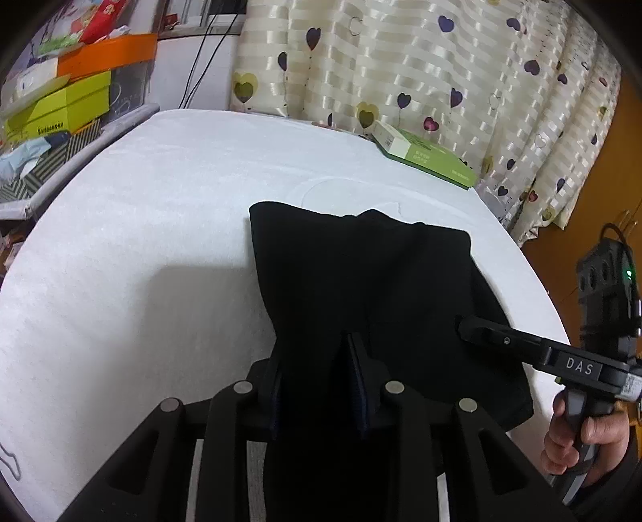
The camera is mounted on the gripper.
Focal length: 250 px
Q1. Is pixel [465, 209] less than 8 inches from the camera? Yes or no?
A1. no

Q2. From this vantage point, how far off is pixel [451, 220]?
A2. Looks like 12.9 inches.

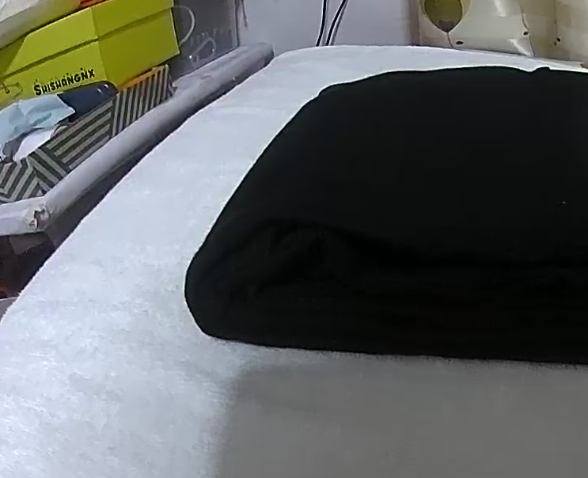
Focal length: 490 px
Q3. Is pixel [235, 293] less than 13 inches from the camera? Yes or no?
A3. yes

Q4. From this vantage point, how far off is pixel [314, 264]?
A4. Looks like 5.7 inches.

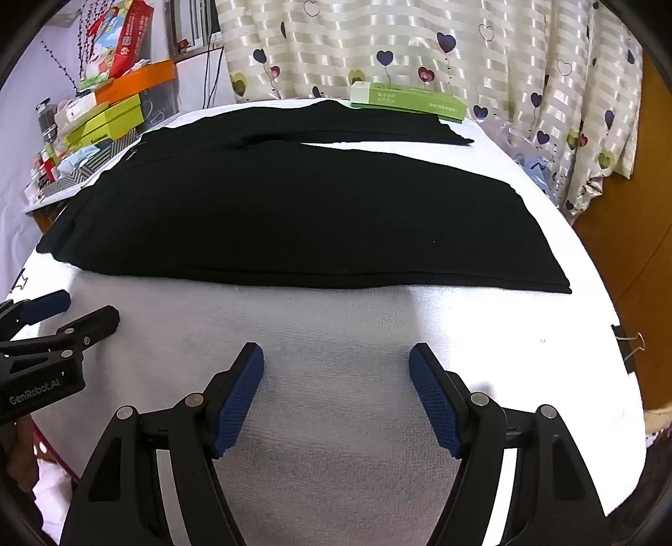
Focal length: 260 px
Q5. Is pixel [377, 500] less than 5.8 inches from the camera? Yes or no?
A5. yes

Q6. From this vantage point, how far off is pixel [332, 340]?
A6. Looks like 4.9 inches.

